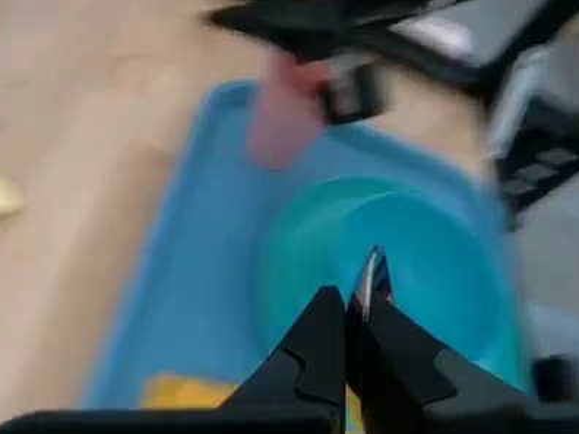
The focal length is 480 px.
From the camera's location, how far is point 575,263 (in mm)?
1834

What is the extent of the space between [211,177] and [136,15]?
231 millimetres

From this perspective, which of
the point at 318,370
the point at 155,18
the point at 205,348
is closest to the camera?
the point at 318,370

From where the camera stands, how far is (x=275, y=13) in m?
0.276

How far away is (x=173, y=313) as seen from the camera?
0.364 meters

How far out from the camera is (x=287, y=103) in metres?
0.399

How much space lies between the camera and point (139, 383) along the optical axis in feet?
1.076

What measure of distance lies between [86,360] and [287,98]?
25.0cm

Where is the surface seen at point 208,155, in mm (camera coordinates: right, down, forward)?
(-78, -59, 457)

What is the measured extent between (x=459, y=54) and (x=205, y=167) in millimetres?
475

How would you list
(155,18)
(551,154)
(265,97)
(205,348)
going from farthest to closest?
(551,154) → (155,18) → (265,97) → (205,348)

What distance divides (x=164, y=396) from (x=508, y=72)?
60.7 cm

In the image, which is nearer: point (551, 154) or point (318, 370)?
point (318, 370)

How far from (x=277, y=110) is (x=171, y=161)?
111 mm

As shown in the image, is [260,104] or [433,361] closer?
[433,361]

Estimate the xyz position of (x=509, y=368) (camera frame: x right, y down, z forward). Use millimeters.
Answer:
(198, 137, 420)

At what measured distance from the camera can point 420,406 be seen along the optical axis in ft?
0.192

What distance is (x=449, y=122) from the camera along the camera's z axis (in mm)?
649

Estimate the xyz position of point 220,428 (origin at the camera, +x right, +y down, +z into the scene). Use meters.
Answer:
(-0.005, 0.016, 0.035)

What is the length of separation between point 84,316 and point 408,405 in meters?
0.325

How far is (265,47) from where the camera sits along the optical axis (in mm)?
586

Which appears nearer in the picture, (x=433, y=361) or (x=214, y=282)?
(x=433, y=361)

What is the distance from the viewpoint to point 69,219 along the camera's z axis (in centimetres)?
37.5
